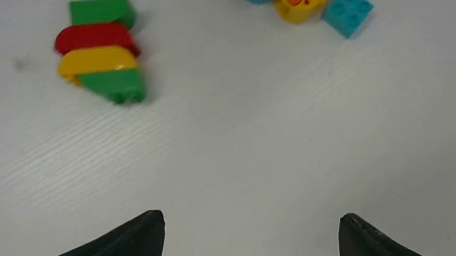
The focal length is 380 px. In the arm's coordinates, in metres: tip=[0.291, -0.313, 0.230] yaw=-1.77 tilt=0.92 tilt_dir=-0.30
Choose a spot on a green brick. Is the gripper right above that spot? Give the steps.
Green brick: pixel (111, 9)
Where the gripper would land: (227, 201)
Offset right in the image ≈ -0.095 m
Offset up in the image ≈ 0.154 m
Image right, in the arm's axes = (cos(yaw), sin(yaw)) = (cos(-1.77), sin(-1.77)) = (-0.198, -0.980)
Image up, in the arm's axes = (-sin(yaw), cos(yaw)) = (0.980, -0.198)
Move = offset right × image right + offset up × image up = -0.095 × (-0.198, -0.980) + 0.154 × (0.980, -0.198) = (0.170, 0.063) m
New position = tip + move = (0.291, -0.313) + (0.170, 0.063) = (0.461, -0.250) m
Distance to move = √(0.170² + 0.063²) = 0.181 m
Lined up (within 0.02 m)? 0.181 ≥ 0.02, so no
